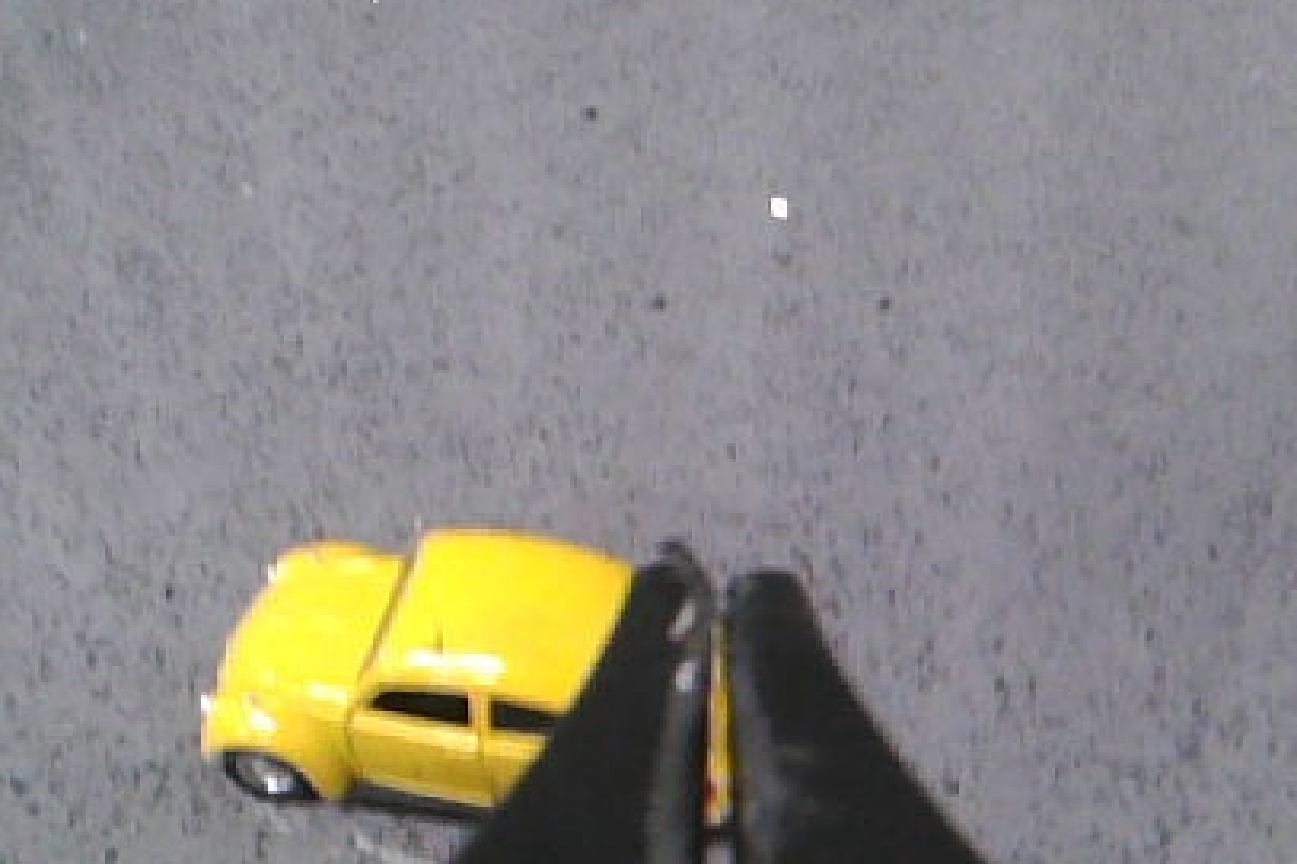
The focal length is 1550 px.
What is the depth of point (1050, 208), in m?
0.44
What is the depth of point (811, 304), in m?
0.41
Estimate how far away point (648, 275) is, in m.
0.42
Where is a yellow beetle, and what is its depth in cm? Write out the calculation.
Location: (387, 674)
Opposite edges: (412, 797), (420, 539)
Span in pixels = √((420 − 412)² + (797 − 539)²) = 258 px
Actual span ≈ 4.8 cm
Distance = focal length × actual span ÷ span in pixels = 1550 × 4.8 ÷ 258 = 28.8 cm
